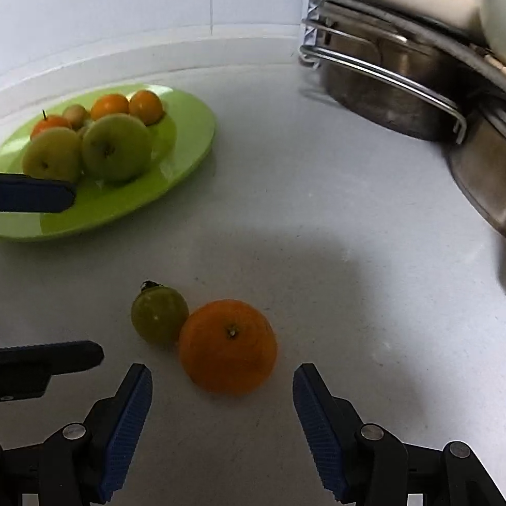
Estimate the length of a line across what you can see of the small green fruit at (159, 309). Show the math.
True span ≈ 2.7 cm
Edges: (146, 341), (169, 287)
Apparent span = √((169 - 146)² + (341 - 287)²) = 59 px
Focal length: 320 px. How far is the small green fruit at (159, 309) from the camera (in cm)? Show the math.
Depth = focal length × true span / apparent span = 320 × 2.7 / 59 = 14.6 cm
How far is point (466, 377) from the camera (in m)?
0.138
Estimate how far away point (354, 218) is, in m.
0.201
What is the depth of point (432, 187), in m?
0.226
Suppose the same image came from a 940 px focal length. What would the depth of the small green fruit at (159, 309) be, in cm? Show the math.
Depth = focal length × true span / apparent span = 940 × 2.7 / 59 = 43.0 cm
